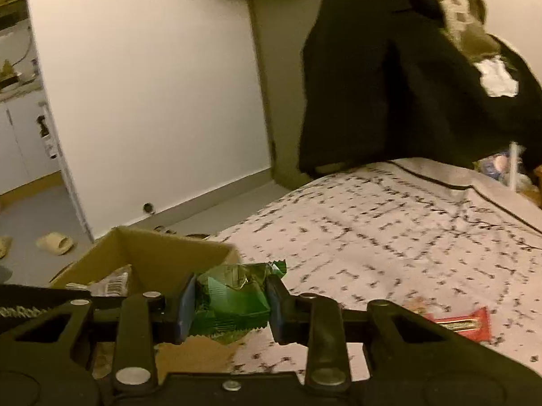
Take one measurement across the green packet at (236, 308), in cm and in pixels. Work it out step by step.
Real size ≈ 3.3 cm
Edges: (231, 342), (243, 264)
Apparent size = √((243 − 231)² + (342 − 264)²) = 79 px
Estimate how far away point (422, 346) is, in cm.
6.0
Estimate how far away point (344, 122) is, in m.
0.507
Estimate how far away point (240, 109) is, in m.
1.503
